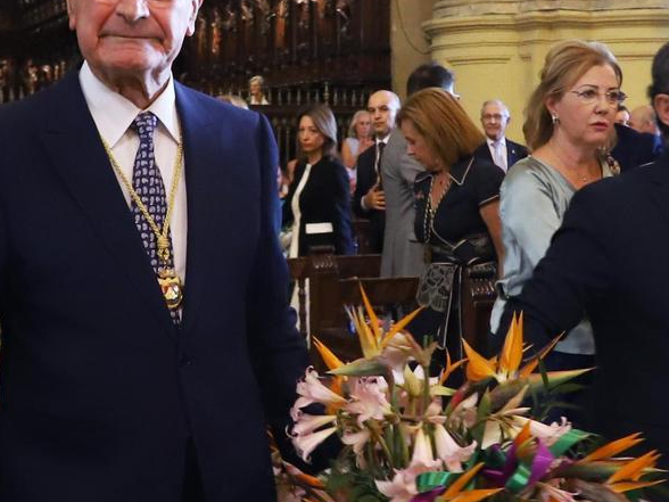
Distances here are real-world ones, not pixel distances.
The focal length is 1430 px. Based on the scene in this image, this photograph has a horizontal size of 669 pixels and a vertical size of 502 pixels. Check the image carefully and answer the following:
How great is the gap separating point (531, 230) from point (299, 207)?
12.9ft

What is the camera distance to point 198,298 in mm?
2054

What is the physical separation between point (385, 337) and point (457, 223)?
9.37 feet

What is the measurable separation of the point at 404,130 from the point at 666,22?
6150 millimetres

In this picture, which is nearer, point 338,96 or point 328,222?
point 328,222

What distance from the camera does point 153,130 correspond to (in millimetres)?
2137

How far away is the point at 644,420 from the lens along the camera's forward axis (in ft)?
8.62

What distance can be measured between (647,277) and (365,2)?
10969 mm

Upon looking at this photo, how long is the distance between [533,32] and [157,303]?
9.29 m

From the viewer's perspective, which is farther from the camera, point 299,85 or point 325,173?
point 299,85

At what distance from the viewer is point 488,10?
36.7 ft

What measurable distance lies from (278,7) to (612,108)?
12.4 meters

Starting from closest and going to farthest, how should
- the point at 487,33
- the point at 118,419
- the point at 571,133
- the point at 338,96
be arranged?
the point at 118,419
the point at 571,133
the point at 487,33
the point at 338,96

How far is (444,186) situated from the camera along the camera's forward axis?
16.3ft

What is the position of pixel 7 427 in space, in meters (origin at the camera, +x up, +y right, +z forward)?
(-0.25, -0.47, 2.05)

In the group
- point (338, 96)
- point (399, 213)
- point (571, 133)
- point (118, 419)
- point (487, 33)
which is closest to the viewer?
point (118, 419)

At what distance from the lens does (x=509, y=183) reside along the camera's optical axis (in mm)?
3737

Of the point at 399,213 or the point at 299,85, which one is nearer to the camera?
the point at 399,213

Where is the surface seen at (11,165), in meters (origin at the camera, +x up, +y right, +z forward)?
(0.12, -0.46, 2.03)

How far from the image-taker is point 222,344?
6.84ft

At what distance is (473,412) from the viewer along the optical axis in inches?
74.3

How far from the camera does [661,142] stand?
5.86 metres

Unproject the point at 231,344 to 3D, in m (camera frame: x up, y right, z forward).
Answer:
(-0.14, -0.15, 2.10)
